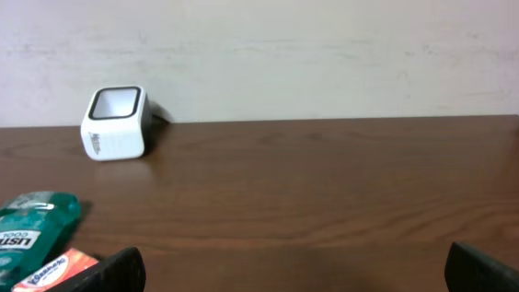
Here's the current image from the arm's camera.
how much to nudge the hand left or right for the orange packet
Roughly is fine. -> Left 19 centimeters.
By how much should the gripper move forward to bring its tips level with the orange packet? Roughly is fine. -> About 13 centimeters.
